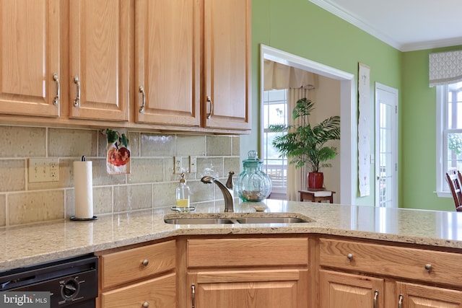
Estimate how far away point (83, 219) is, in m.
1.971
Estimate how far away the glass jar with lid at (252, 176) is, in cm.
273.8
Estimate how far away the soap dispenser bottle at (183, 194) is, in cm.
240.8
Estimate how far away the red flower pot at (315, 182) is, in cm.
501.6
